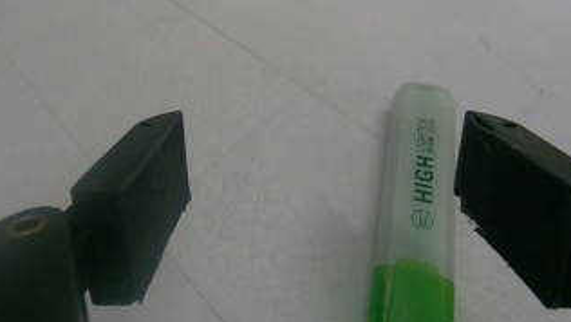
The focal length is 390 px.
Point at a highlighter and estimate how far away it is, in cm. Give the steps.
Location: (414, 210)
Opposite edges: (377, 206), (451, 206)
Size in pixels = 451 - 377 = 74 px
Actual size ~ 2.5 cm
Distance from the camera = focal length * actual size / size in pixels = 390 * 2.5 / 74 = 13.2 cm
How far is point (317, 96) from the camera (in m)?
0.187
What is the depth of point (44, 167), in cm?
16.9
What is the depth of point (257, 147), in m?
0.170
